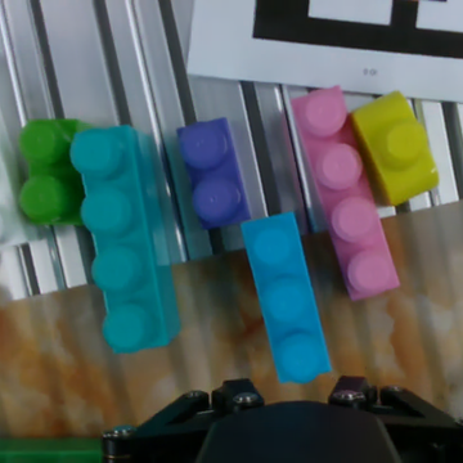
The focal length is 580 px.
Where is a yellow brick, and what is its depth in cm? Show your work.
Pixel: (390, 130)
Endpoints: (378, 99), (413, 196)
Size in pixels = √((413 − 378)² + (196 − 99)²) = 103 px
Actual size ≈ 5.9 cm
Depth = focal length × actual size ÷ size in pixels = 580 × 5.9 ÷ 103 = 33.2 cm
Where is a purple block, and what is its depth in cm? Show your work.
Pixel: (207, 147)
Endpoints: (202, 123), (225, 224)
Size in pixels = √((225 − 202)² + (224 − 123)²) = 104 px
Actual size ≈ 5.9 cm
Depth = focal length × actual size ÷ size in pixels = 580 × 5.9 ÷ 104 = 32.9 cm
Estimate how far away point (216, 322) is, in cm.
37.2
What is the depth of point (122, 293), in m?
0.323
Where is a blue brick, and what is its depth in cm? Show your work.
Pixel: (270, 233)
Endpoints: (267, 219), (307, 381)
Size in pixels = √((307 − 267)² + (381 − 219)²) = 167 px
Actual size ≈ 9.2 cm
Depth = focal length × actual size ÷ size in pixels = 580 × 9.2 ÷ 167 = 32.0 cm
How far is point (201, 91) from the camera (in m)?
0.364
